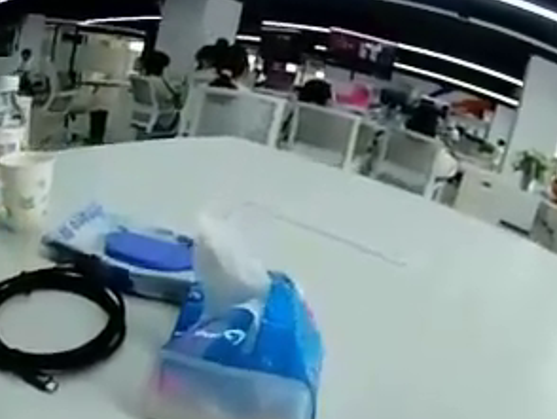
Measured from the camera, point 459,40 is four hundred ninety-one centimetres away.
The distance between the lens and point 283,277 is thirty-one centimetres.
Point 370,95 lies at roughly three hundred fifty-six centimetres from the camera.
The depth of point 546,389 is thirty-three centimetres.
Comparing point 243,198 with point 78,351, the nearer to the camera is point 78,351.
